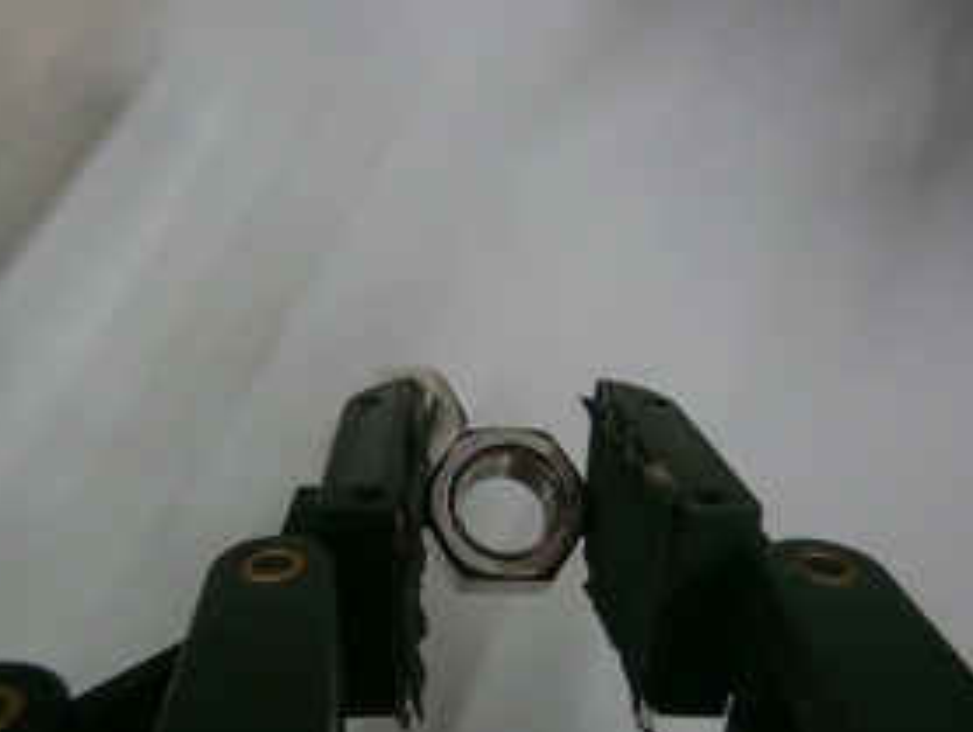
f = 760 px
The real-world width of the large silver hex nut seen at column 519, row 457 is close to two centimetres.
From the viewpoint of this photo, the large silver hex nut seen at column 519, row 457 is nine centimetres away.
